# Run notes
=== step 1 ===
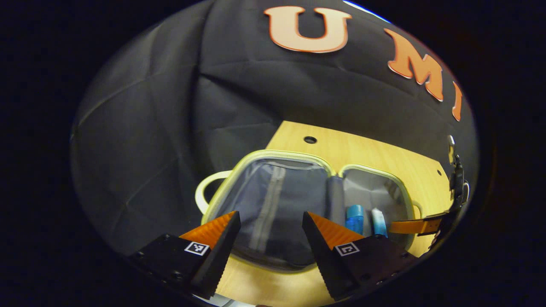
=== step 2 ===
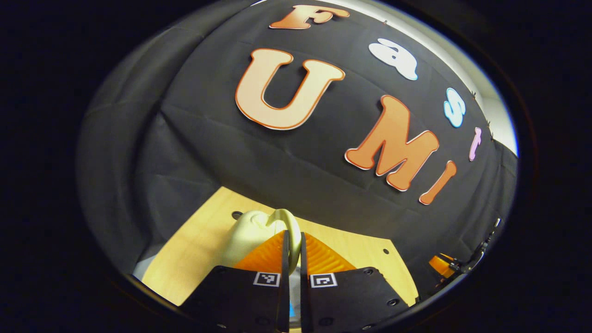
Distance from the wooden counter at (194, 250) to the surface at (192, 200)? Approximately 15.8 inches.
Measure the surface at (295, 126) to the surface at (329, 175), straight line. Approximately 9.2 inches.
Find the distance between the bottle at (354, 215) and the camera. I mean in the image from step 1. Approximately 9.6 inches.
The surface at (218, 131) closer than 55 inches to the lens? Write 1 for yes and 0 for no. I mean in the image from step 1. 1
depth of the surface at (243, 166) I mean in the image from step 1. Approximately 12.5 inches.
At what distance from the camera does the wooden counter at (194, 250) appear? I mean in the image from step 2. Approximately 12.3 inches.
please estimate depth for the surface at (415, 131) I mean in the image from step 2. Approximately 16.4 inches.
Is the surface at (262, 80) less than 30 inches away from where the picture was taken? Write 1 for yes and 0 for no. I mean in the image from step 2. 1
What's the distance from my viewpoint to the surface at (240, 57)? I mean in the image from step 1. Approximately 16.1 inches.
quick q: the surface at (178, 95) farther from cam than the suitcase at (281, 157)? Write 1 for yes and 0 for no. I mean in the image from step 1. 1
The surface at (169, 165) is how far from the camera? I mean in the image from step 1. Approximately 19.5 inches.
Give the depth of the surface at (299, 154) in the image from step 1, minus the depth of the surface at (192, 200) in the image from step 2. -10.7 inches.
